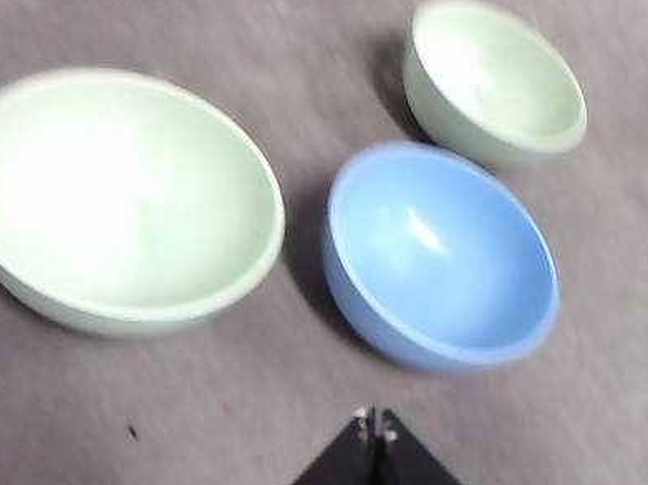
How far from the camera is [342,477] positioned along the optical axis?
0.102 m

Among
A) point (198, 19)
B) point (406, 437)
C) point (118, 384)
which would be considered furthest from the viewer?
point (198, 19)

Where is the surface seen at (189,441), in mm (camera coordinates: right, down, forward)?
(-60, 89, 338)

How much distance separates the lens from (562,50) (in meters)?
0.678

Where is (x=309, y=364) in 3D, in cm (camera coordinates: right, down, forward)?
(-0.8, 6.3, 38.5)

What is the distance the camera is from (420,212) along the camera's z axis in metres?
0.448

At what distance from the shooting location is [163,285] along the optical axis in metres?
0.365

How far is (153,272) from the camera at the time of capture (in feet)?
1.218

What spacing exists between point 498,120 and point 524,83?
0.034 meters

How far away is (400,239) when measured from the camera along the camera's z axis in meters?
0.445

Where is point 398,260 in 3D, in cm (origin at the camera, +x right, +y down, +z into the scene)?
(4.4, 1.1, 43.9)

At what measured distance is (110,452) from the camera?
322mm

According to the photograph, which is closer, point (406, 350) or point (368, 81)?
point (406, 350)

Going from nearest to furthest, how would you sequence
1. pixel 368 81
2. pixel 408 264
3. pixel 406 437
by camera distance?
1. pixel 406 437
2. pixel 408 264
3. pixel 368 81

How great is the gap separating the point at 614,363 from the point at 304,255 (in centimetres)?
21.5

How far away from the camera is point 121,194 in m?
0.389

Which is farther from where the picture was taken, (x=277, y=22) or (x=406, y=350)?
(x=277, y=22)

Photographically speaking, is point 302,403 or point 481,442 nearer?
point 302,403

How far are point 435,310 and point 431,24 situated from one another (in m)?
0.219

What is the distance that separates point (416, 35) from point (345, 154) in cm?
9.4

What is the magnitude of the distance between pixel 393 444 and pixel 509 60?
0.503 m

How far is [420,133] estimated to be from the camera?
53.2 centimetres

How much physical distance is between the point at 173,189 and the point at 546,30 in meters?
0.436
